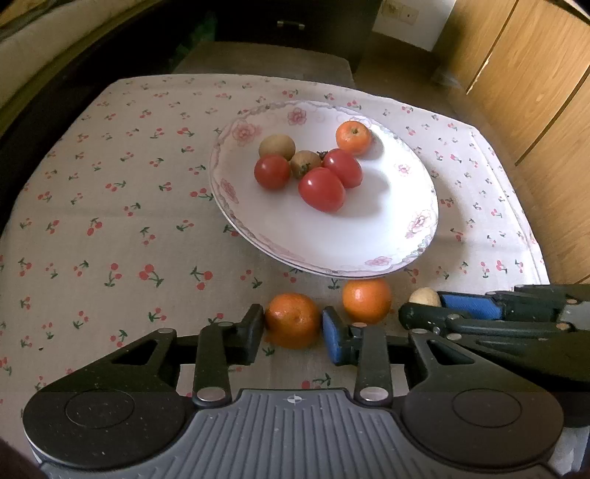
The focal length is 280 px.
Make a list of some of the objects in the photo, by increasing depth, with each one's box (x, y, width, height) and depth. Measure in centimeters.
red tomato: [298, 167, 48, 46]; 19.6 cm
red tomato: [254, 154, 37, 36]; 19.9 cm
red tomato: [323, 148, 40, 40]; 21.2 cm
white floral plate: [209, 101, 229, 177]; 22.0 cm
red tomato: [336, 120, 36, 35]; 23.3 cm

